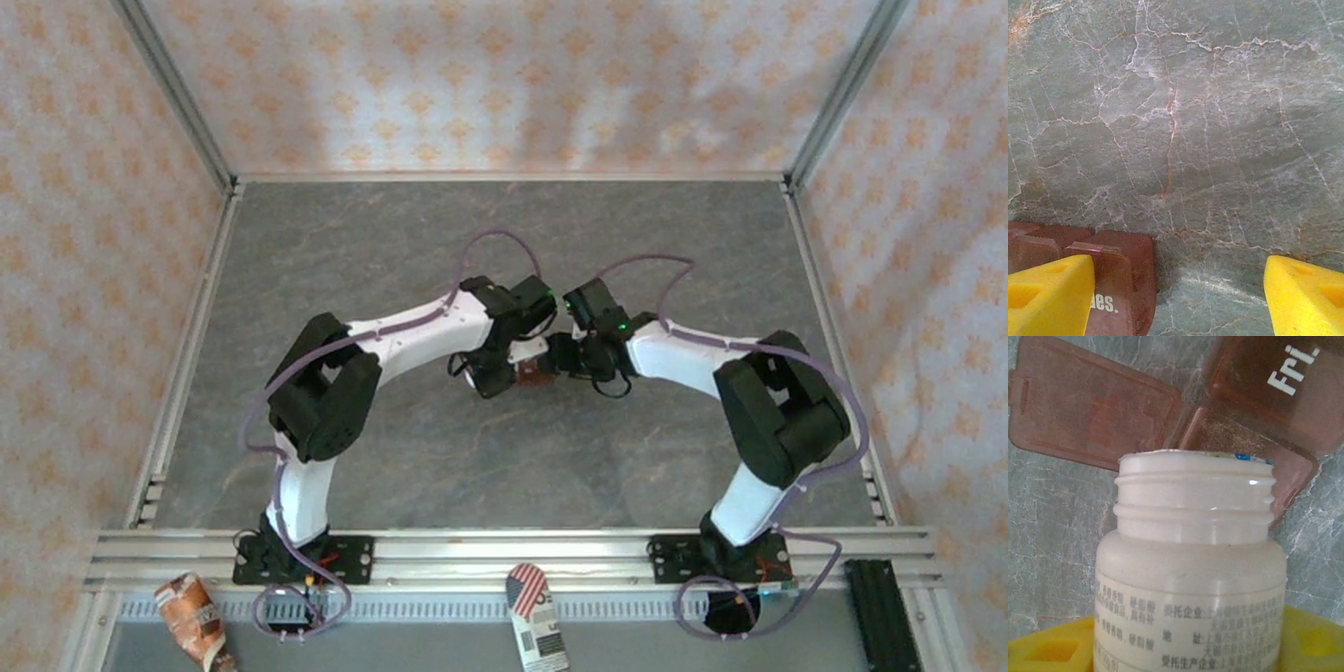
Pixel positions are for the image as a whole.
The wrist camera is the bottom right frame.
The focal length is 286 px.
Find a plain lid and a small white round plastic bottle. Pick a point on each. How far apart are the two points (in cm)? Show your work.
Plain lid: at (1091, 412), depth: about 7.1 cm
Small white round plastic bottle: at (1192, 582), depth: about 5.7 cm
Offset across the image: about 4.6 cm
Depth offset = 7.1 - 5.7 = 1.4 cm
Straight-line distance = sqrt(offset across the image^2 + depth offset^2) = sqrt(4.6^2 + 1.4^2) = 4.8 cm
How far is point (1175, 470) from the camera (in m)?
0.061
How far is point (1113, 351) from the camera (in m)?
0.093
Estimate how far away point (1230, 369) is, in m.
0.069
